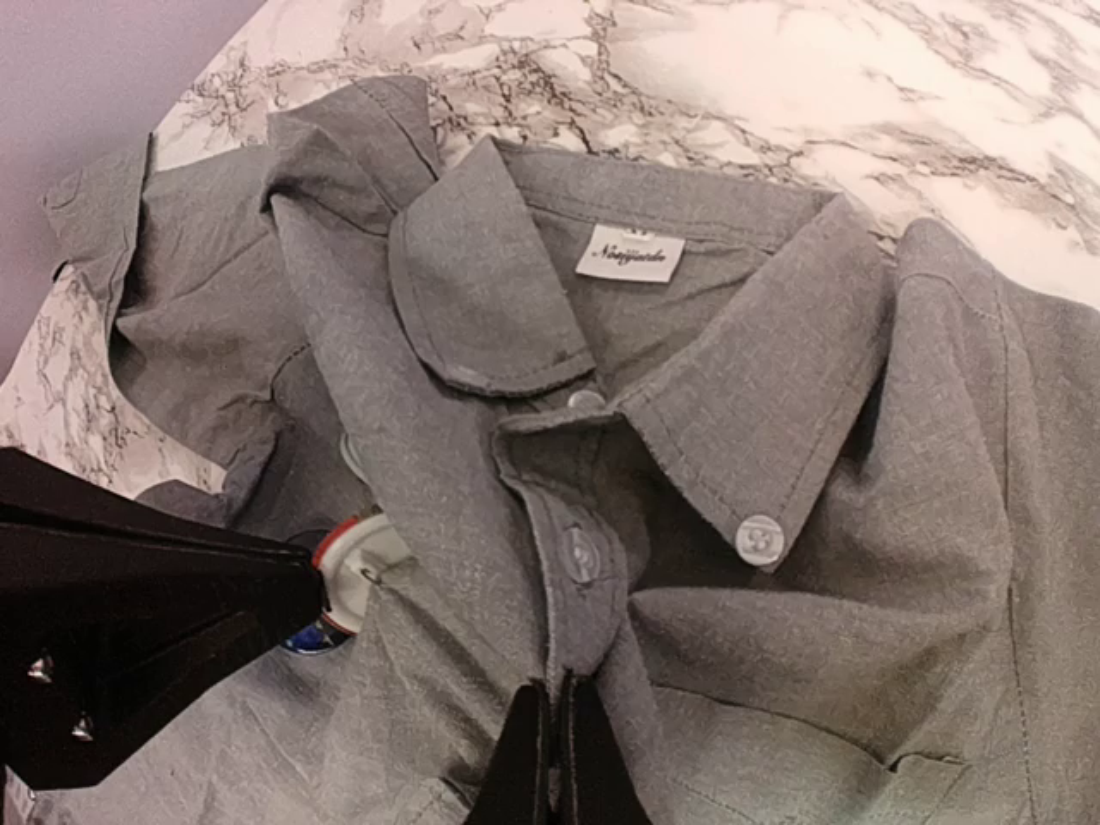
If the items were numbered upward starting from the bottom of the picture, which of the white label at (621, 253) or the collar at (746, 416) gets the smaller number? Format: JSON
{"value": "the collar"}
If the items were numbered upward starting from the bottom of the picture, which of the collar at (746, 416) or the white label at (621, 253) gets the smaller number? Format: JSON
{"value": "the collar"}
